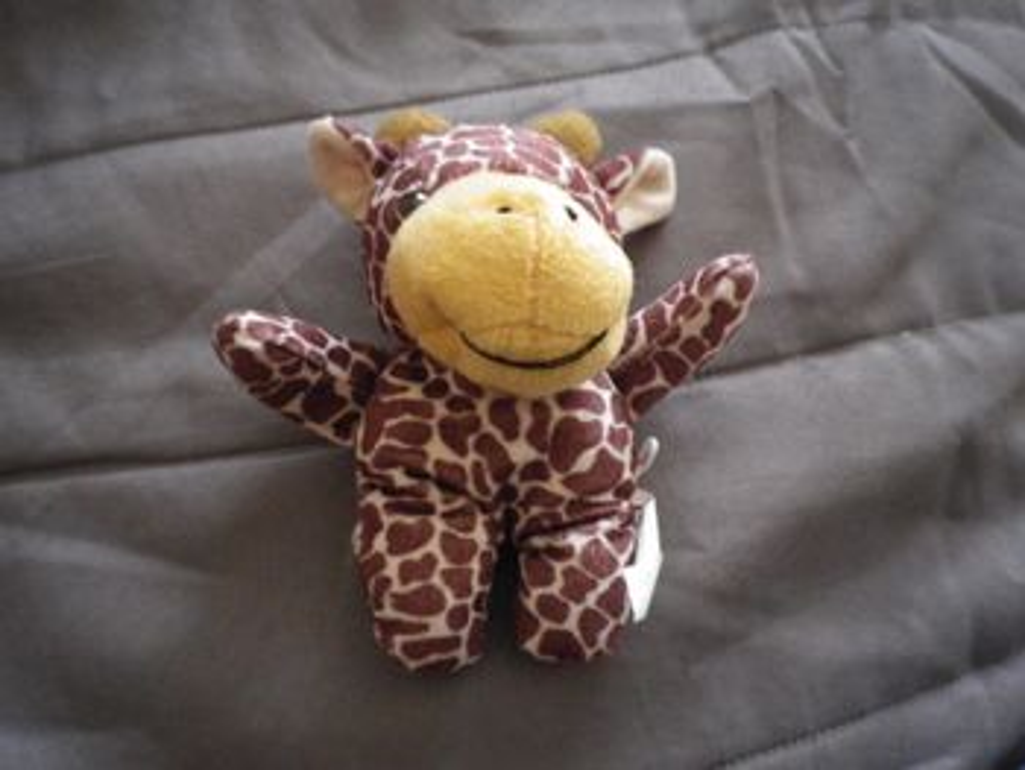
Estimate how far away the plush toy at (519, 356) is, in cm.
25.6
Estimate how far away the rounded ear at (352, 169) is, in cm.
26.4
